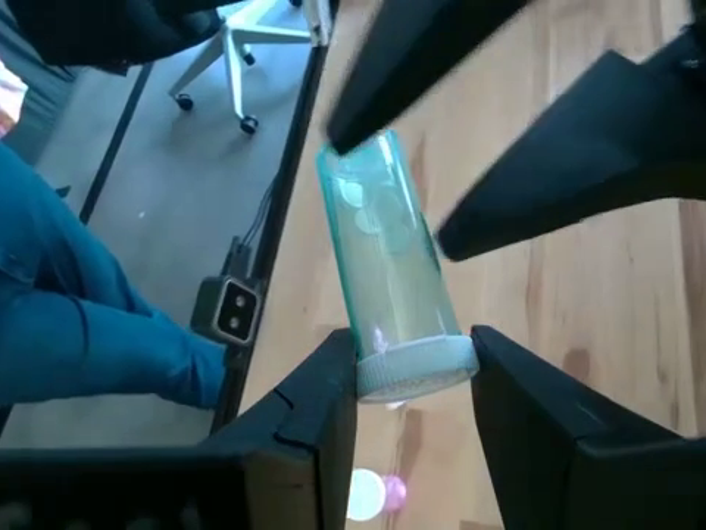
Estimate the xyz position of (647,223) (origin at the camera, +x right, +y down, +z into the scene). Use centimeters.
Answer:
(20.8, -3.0, 32.6)

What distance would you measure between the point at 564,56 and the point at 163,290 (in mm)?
1486

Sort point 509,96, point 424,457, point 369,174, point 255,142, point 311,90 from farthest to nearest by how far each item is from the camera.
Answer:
point 255,142
point 311,90
point 509,96
point 424,457
point 369,174

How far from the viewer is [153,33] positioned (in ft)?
4.065

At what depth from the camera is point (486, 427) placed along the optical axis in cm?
9.0

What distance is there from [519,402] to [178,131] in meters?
2.088

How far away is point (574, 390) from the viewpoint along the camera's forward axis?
7.3cm

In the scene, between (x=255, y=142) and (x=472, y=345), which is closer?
(x=472, y=345)

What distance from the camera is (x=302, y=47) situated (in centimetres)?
186.0

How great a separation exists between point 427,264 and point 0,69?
7.781 ft

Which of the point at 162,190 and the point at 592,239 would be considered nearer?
the point at 592,239

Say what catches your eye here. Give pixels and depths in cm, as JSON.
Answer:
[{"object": "white cap", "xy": [416, 368], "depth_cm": 9.2}]

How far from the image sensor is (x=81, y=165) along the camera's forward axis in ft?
6.870

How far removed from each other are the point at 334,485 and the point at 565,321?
0.289 metres

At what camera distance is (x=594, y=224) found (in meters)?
0.339

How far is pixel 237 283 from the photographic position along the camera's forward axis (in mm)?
382

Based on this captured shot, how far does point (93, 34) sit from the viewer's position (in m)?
1.263

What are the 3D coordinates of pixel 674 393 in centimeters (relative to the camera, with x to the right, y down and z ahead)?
(19.6, 7.9, 28.0)
